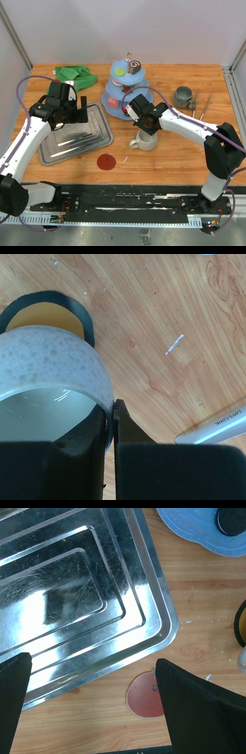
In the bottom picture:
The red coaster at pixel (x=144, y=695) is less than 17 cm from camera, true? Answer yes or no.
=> no
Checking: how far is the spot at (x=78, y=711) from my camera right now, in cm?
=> 33.1 cm
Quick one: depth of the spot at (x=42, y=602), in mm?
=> 285 mm
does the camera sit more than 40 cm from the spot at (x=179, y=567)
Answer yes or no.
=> no
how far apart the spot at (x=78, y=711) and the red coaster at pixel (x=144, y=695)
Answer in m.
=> 0.106 m
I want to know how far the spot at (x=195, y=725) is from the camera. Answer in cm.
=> 9.5 cm
